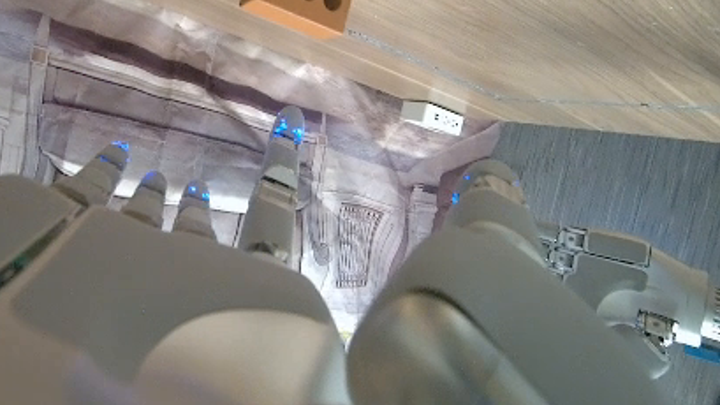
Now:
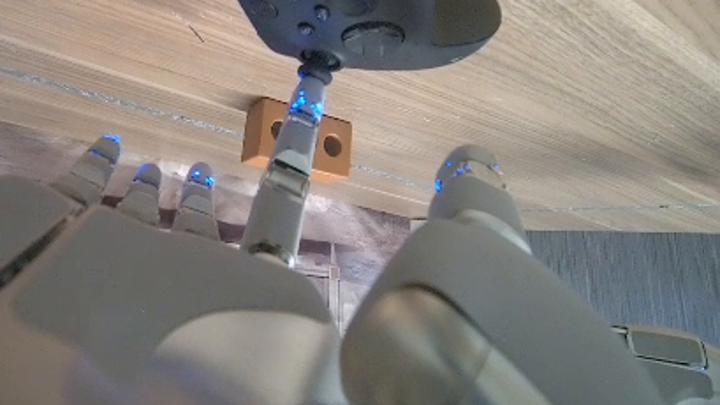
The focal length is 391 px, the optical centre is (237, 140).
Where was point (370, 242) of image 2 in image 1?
[360, 116]
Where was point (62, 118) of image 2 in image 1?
out of view
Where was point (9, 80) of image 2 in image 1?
out of view
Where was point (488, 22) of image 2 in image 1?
out of view
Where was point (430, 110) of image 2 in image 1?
out of view
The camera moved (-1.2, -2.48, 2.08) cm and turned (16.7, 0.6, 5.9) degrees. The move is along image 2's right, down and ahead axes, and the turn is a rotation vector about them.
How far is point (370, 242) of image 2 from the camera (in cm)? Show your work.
Same point in image 1: (360, 116)
Lens distortion: small, but non-square pixels can throw off triangulation
Estimated depth ~ 87.2 cm
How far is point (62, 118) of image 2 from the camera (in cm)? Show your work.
Same point in image 1: out of view, so can't triangulate
Estimated depth ~ 53.3 cm
